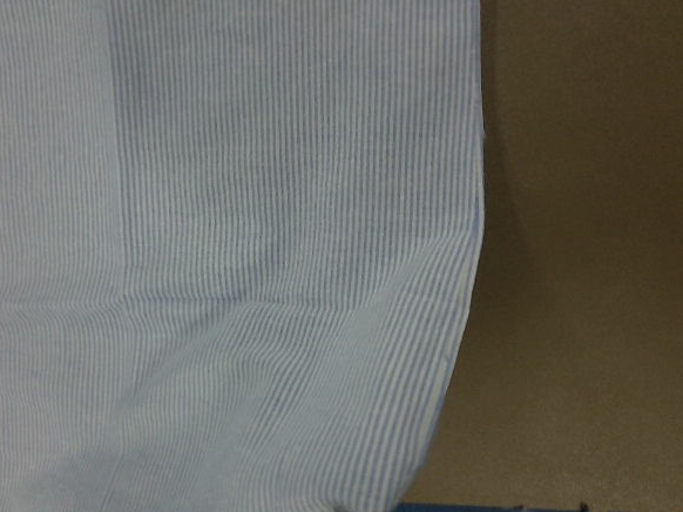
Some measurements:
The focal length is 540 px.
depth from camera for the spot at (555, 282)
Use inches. 9 in
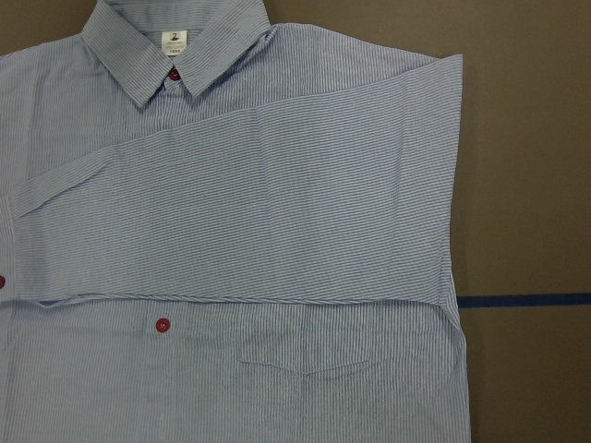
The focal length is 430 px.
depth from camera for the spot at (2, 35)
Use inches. 17 in
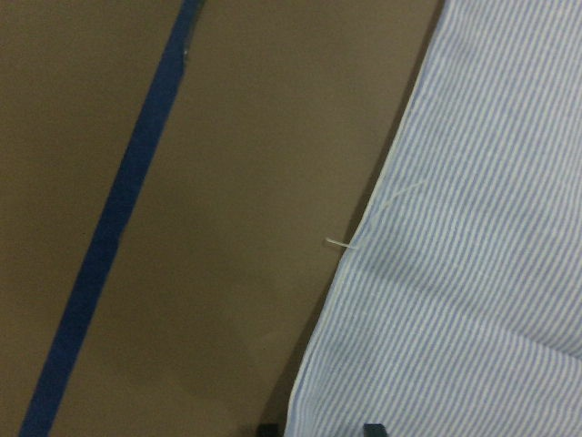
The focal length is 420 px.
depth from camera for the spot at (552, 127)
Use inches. 6 in
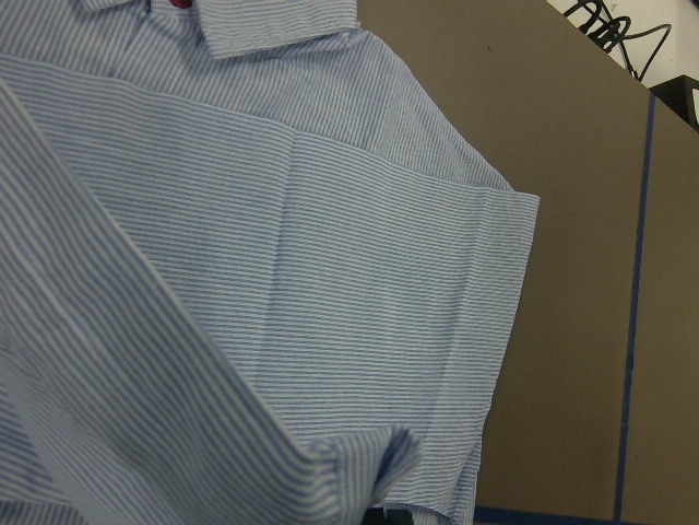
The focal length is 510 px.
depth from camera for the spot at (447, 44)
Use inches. 14 in
